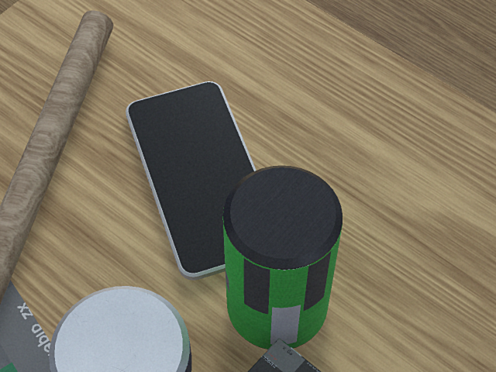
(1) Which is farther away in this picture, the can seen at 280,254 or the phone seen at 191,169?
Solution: As for the can seen at 280,254 and the phone seen at 191,169, the farther away is the phone.
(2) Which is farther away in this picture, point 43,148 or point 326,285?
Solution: As for point 43,148 and point 326,285, the farther away is point 43,148.
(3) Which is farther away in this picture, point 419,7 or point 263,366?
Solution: As for point 419,7 and point 263,366, the farther away is point 419,7.
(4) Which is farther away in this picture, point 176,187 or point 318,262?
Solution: As for point 176,187 and point 318,262, the farther away is point 176,187.
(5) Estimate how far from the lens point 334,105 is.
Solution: The range from the camera to point 334,105 is 0.699m.
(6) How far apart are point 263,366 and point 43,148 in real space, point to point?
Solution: From point 263,366 to point 43,148 it is 0.223m.
